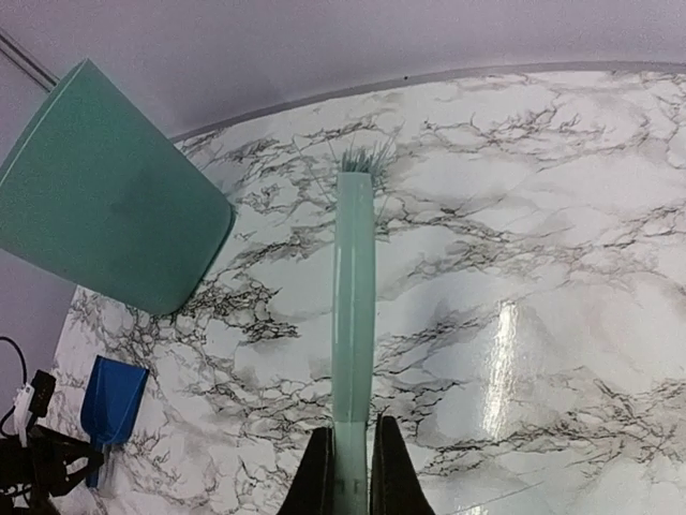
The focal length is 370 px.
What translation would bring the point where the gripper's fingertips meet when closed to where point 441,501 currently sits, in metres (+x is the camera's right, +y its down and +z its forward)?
(0.076, 0.127, 0.125)

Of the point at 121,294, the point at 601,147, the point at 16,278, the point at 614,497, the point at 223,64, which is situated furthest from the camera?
the point at 16,278

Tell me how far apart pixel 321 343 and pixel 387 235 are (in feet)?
0.384

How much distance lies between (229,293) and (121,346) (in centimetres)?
21.4

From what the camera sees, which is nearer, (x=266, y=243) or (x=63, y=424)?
(x=266, y=243)

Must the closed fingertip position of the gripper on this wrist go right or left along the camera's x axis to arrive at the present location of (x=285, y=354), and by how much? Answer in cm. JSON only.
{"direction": "left", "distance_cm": 4.6}

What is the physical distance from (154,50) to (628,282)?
0.679 meters

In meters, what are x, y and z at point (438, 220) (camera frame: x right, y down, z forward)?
(0.095, -0.031, 0.326)

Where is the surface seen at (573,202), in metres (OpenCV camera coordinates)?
(0.208, -0.045, 0.272)

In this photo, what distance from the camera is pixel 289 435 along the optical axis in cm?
29.6

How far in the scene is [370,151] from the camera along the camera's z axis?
15.92 inches

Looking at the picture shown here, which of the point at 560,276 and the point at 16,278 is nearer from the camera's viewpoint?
the point at 560,276

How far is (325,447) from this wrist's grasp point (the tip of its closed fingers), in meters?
0.016

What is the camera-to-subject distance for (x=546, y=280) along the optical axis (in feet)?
0.847

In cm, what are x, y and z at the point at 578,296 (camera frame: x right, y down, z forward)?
(18.7, 3.2, 24.0)

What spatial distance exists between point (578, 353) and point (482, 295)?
0.296 feet

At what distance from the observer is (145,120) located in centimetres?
32.8

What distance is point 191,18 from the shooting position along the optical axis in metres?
0.424

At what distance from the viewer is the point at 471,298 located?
281mm

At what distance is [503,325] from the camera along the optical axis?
25.9 cm

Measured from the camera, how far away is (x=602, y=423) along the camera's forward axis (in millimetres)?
192

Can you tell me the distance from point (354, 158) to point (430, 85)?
0.449 feet

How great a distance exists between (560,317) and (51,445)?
521mm

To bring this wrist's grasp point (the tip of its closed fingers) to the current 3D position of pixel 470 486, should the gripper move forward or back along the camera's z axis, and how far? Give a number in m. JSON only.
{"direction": "forward", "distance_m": 0.122}

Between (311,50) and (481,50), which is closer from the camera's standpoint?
(481,50)

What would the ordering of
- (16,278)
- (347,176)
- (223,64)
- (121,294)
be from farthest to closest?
(16,278), (223,64), (121,294), (347,176)

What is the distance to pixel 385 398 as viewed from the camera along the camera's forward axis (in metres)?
0.276
